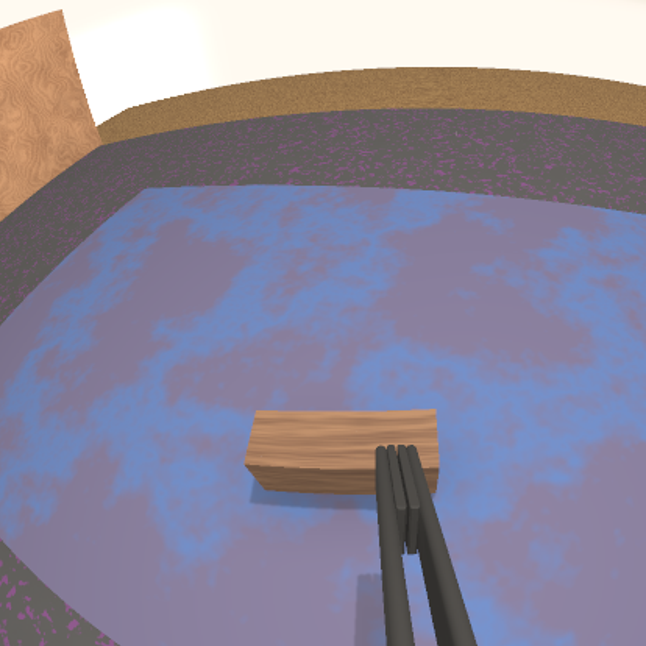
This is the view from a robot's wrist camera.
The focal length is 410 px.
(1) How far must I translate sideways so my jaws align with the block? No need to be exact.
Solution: 21 mm left or so.
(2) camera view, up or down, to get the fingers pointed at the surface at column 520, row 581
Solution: Move down in the image.
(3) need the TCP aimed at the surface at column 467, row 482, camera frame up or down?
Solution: The answer is down.
